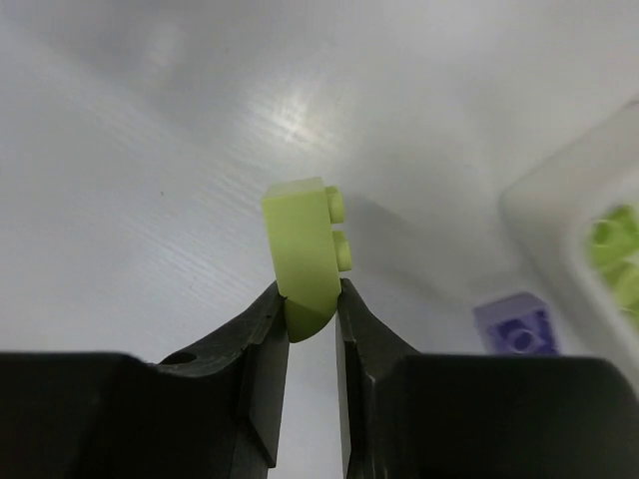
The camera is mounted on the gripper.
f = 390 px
Q: Distance of the spot at pixel [100, 349] from the lens, in mm? Tell me briefly.
A: 233 mm.
Q: Depth to the spot at pixel [259, 230], please. I need it in mm. Tell me briefly.
A: 213 mm, roughly.
Q: Quick one: the spot at pixel [490, 238] or the spot at pixel [216, 385], which is farther out from the camera? Tell me briefly.
A: The spot at pixel [490, 238] is the more distant one.
Q: Distance of the spot at pixel [271, 239] from the lens, in mm? Tell me briefly.
A: Somewhere near 123 mm.
